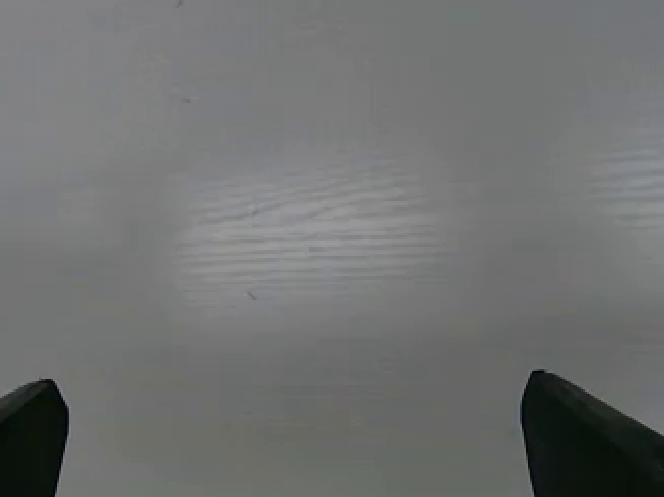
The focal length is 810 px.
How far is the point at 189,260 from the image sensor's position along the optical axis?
1.329ft

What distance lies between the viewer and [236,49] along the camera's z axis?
39.5 centimetres

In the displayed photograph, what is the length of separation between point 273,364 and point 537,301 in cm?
13.0

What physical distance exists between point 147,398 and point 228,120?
14.9 cm

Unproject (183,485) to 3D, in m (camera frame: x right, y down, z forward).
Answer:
(-0.077, 0.123, 0.410)

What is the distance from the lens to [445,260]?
0.365 meters

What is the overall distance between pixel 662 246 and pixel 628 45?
0.085m

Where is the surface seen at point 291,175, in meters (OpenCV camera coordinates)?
(-0.020, -0.035, 0.387)

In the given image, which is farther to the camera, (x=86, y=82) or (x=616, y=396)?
(x=86, y=82)

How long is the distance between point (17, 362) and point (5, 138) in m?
0.123

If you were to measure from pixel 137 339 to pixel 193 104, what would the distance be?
0.124 metres

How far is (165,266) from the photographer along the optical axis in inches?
16.12

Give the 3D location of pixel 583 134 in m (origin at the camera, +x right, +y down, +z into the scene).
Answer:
(0.107, -0.048, 0.346)

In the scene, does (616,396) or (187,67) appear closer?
(616,396)

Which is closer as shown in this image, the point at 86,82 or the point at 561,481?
the point at 561,481

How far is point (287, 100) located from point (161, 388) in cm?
16.0

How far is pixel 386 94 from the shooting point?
37.2 centimetres

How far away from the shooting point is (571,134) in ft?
1.138

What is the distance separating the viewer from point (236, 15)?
394mm

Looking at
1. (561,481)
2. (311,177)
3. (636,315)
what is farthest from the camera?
(311,177)

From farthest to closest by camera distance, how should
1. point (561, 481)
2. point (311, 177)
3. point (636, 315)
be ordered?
point (311, 177)
point (636, 315)
point (561, 481)

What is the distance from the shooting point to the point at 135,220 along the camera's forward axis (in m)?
0.414

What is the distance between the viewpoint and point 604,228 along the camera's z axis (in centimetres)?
34.3
